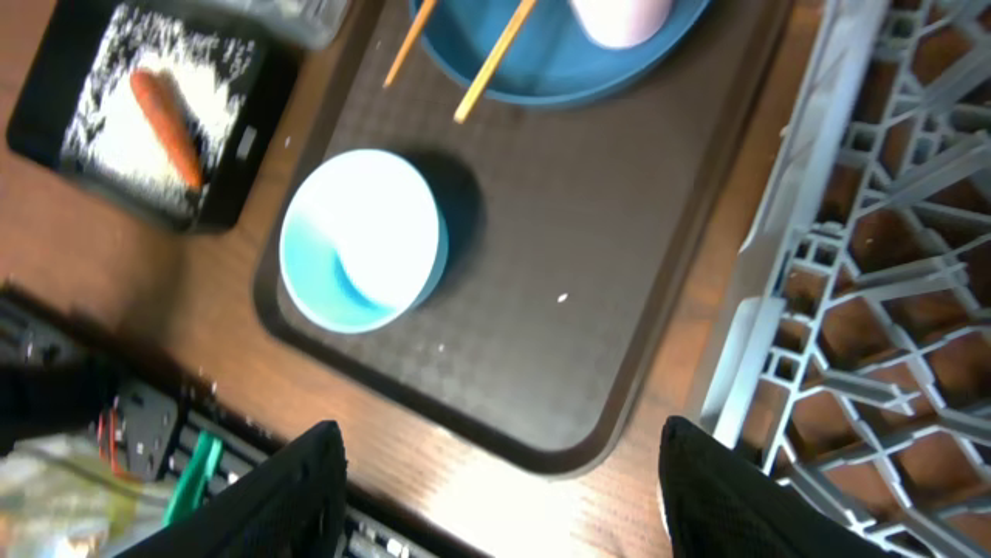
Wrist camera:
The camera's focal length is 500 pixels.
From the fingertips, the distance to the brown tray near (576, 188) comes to twenty-seven centimetres.
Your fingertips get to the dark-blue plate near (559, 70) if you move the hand five centimetres to the right, six centimetres up and thirty centimetres forward.
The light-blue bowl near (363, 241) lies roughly thirty-one centimetres from the fingertips.
